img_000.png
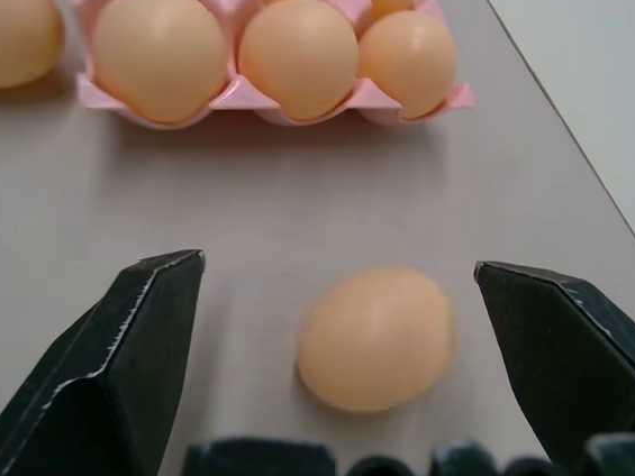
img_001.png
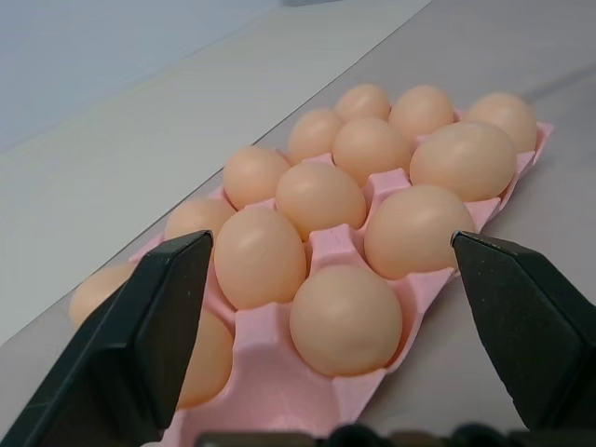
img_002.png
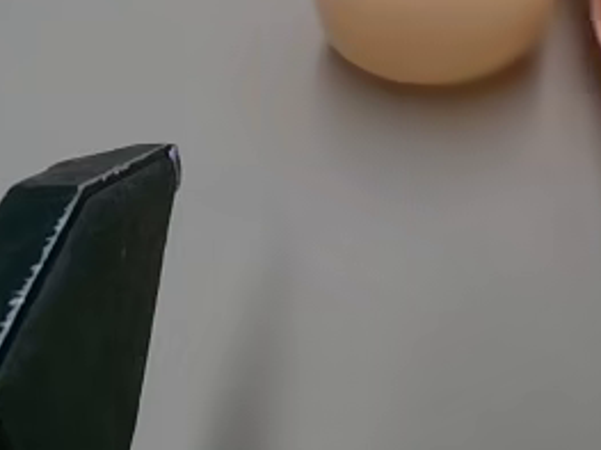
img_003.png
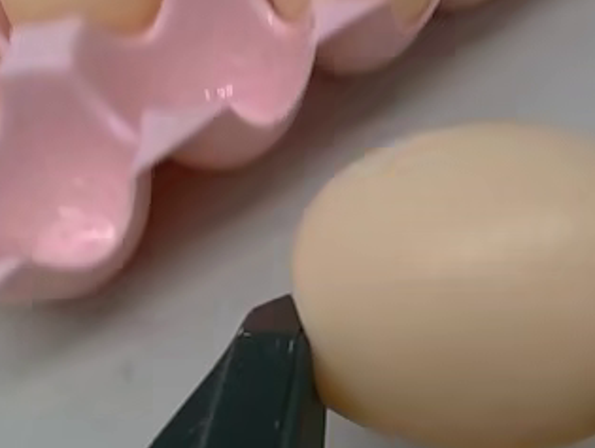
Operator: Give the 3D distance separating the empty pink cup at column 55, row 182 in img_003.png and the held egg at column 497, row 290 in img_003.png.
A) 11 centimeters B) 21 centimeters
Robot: A) 11 centimeters
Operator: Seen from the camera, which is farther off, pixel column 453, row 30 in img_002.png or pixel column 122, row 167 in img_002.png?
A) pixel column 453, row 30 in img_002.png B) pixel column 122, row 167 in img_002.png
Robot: A) pixel column 453, row 30 in img_002.png
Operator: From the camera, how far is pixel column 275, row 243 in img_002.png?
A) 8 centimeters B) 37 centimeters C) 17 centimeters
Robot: C) 17 centimeters
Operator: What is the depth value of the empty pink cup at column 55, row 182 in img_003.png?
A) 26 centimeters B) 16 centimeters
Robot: B) 16 centimeters
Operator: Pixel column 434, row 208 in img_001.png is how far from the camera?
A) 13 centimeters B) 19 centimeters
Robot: A) 13 centimeters
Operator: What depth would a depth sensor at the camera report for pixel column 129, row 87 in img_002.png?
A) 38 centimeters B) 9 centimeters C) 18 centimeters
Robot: C) 18 centimeters
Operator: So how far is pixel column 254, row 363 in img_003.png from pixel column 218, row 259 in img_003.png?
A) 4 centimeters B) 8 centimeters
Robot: B) 8 centimeters
